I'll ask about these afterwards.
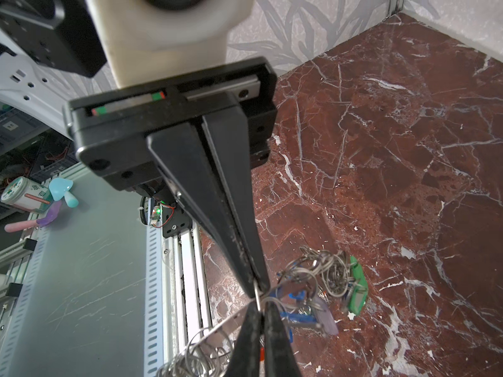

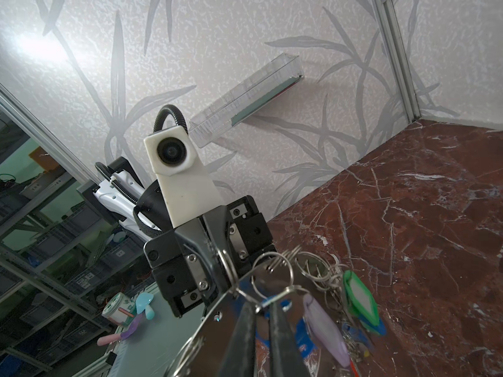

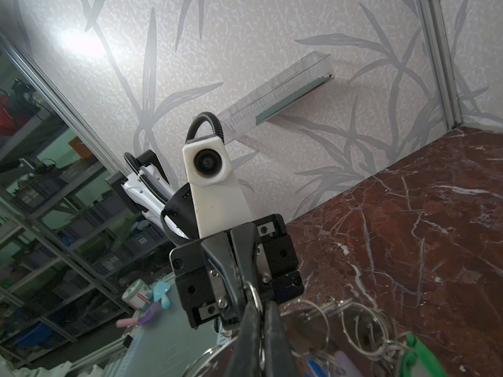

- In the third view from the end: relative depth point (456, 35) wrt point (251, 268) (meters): 0.400
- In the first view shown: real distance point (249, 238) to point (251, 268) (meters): 0.013
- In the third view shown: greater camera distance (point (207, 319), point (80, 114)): point (80, 114)
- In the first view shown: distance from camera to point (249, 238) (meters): 0.096
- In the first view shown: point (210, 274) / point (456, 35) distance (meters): 0.768
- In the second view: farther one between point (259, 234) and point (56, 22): point (56, 22)
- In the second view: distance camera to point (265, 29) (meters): 0.624
